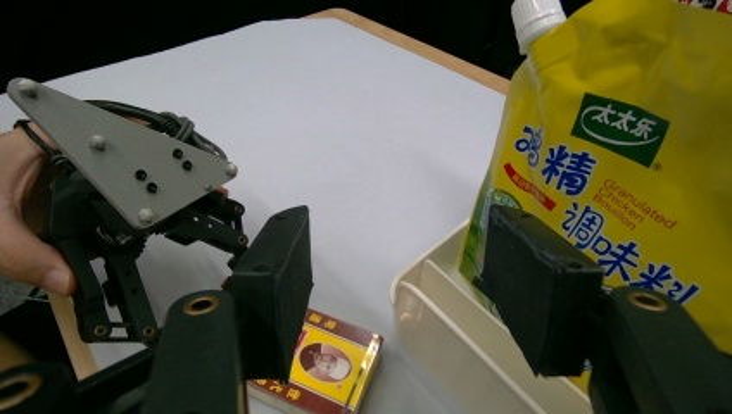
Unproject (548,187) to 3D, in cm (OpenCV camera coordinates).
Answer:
(8.8, -1.0, 18.0)

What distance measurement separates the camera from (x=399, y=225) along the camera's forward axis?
0.34m

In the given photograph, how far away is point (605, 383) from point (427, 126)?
15.64 inches

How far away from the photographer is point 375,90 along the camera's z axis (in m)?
0.50

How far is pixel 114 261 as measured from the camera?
7.84 inches

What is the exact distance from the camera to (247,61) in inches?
21.55

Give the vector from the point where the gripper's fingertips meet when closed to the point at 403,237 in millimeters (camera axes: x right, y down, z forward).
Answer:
(24, 20, 215)

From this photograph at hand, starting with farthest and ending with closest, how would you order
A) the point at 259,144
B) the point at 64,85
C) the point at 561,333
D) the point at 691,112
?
the point at 64,85, the point at 259,144, the point at 691,112, the point at 561,333

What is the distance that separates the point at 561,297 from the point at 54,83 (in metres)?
0.64

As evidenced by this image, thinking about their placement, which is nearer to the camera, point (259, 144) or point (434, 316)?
point (434, 316)

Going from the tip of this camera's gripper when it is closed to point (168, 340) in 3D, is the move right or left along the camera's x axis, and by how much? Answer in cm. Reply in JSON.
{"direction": "left", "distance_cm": 3.9}

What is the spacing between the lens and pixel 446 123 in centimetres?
44.7

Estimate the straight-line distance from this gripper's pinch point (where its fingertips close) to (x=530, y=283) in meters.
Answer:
0.04

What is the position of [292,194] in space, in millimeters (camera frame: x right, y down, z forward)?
(-70, -12, 361)

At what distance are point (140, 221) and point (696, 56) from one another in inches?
8.30

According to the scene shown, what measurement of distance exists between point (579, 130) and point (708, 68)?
4.9 centimetres

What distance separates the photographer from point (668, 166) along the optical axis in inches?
5.26

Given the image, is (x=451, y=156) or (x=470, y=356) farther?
(x=451, y=156)

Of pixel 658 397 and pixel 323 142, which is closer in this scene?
pixel 658 397

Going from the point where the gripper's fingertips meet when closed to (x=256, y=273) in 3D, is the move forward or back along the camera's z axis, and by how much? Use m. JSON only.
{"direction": "back", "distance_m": 0.044}

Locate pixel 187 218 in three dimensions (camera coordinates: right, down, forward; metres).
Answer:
(-0.111, 0.007, 0.233)

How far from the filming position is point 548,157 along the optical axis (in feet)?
0.57

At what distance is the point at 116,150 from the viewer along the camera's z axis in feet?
0.53

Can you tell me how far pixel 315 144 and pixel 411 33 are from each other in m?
1.46

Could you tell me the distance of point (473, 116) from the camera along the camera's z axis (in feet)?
1.51

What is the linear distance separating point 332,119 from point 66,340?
0.32 m

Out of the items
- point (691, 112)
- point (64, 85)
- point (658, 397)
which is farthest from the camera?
point (64, 85)
